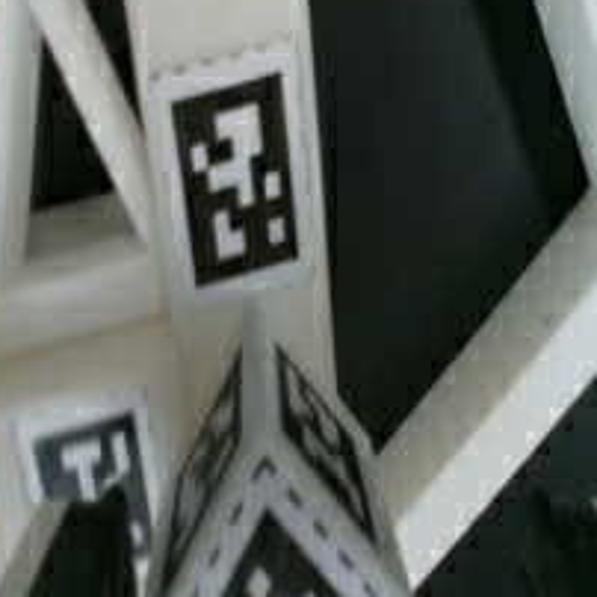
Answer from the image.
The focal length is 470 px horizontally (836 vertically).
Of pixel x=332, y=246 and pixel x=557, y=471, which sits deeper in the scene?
Pixel x=557, y=471 is further away.
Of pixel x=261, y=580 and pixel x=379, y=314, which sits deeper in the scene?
Pixel x=379, y=314 is further away.
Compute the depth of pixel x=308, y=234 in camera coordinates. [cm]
I'd say 9.0cm.
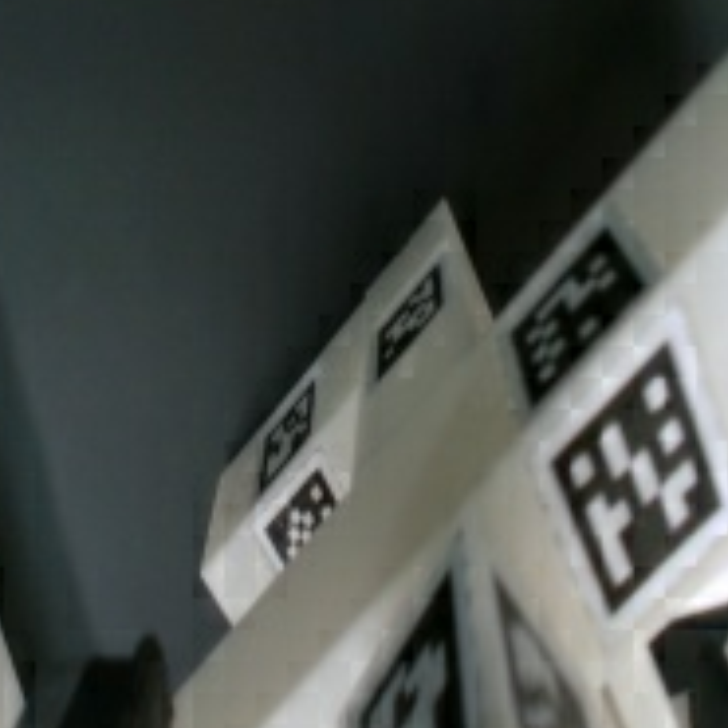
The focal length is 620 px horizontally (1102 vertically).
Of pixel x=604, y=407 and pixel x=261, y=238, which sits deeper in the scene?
Pixel x=261, y=238 is further away.
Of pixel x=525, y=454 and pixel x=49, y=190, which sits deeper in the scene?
Pixel x=49, y=190 is further away.
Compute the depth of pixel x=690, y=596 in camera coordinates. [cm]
I'd say 9.9cm.
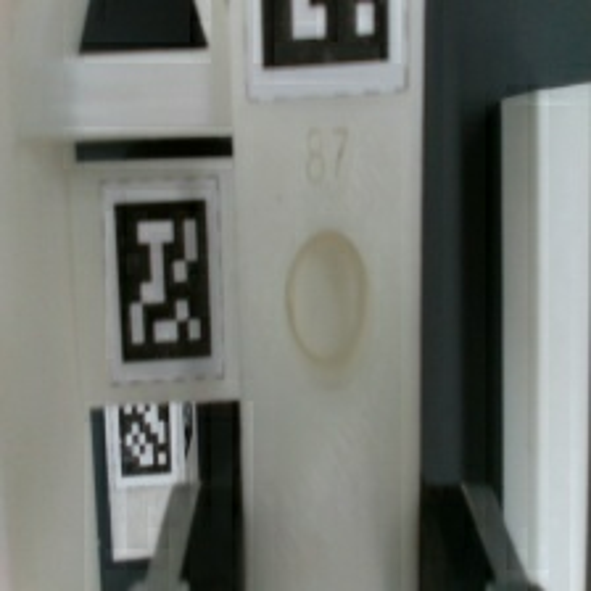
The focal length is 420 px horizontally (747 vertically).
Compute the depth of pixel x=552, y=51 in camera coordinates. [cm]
I'd say 18.0cm.
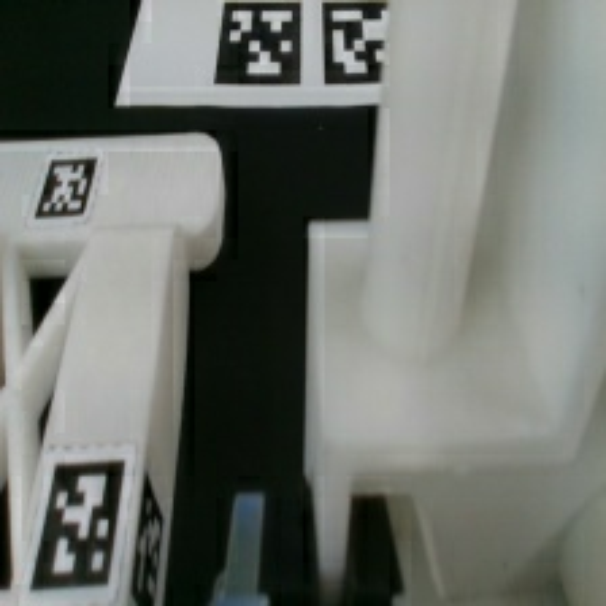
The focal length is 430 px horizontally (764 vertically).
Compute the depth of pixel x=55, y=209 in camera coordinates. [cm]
I'd say 17.2cm.
